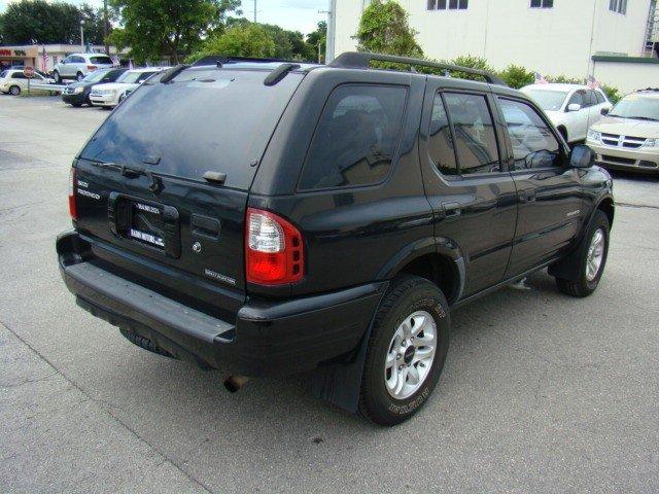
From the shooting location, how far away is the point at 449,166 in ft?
11.7

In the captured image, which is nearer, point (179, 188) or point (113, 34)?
point (179, 188)

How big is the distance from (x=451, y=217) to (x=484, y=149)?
720 millimetres

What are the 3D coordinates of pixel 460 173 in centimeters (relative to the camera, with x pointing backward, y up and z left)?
(-365, 44, -78)

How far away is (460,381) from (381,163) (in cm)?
157

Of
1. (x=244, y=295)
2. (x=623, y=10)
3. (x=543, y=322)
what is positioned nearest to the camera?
(x=244, y=295)

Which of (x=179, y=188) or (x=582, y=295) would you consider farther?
(x=582, y=295)

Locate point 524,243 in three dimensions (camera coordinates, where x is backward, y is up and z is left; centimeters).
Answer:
(-434, 3, -137)

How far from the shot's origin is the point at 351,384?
3.05 m

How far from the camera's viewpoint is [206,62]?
3719 mm

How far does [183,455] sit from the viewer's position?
3.02 meters

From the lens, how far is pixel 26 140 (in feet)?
50.4

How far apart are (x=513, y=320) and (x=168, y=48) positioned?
32.7 metres

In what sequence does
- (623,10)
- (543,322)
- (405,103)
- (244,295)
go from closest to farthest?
(244,295), (405,103), (543,322), (623,10)

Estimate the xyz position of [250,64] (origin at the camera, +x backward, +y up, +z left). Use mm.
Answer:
(-3420, 1014, 437)

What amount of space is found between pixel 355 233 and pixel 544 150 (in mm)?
2409

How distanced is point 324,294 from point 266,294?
0.91 feet

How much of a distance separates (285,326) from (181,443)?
0.97 meters

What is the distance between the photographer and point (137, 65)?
3772 centimetres

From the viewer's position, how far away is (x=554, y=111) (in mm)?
14805

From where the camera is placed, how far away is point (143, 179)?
3137 millimetres

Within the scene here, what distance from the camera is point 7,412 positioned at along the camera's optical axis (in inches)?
132

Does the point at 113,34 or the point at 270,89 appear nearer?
the point at 270,89
